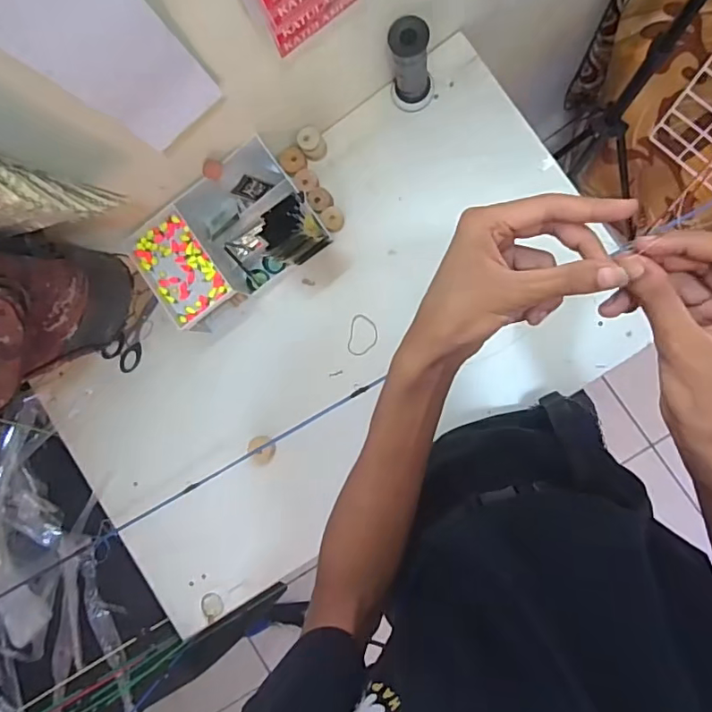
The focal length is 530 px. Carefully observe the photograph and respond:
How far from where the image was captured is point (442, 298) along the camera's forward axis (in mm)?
332

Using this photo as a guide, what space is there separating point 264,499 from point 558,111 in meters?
1.191

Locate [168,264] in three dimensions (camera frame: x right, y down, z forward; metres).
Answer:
(-0.246, -0.121, 0.697)

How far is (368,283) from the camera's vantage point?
75.6 centimetres

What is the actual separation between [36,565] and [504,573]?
0.711 metres

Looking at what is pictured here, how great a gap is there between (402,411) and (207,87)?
402mm

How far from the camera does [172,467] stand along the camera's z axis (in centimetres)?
77.8

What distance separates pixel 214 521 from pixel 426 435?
19.32 inches

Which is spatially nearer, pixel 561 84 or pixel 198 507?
pixel 198 507

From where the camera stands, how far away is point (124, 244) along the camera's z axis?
2.245 ft

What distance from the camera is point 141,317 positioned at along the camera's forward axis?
0.786 m

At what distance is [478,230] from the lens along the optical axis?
324mm

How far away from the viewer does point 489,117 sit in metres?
0.724

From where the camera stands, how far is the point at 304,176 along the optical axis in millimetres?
746

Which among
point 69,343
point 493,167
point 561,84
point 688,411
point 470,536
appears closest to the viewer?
point 688,411

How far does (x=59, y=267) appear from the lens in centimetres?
55.1

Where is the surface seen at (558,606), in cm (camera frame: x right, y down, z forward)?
(11.7, 14.4, 30.5)

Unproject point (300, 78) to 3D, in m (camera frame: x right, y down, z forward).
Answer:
(-0.077, -0.390, 0.745)

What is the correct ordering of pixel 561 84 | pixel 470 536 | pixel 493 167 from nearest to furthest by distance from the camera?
1. pixel 470 536
2. pixel 493 167
3. pixel 561 84

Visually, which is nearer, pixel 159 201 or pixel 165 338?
pixel 159 201

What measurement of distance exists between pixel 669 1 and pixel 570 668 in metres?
0.915

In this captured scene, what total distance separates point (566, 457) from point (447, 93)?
0.515 metres
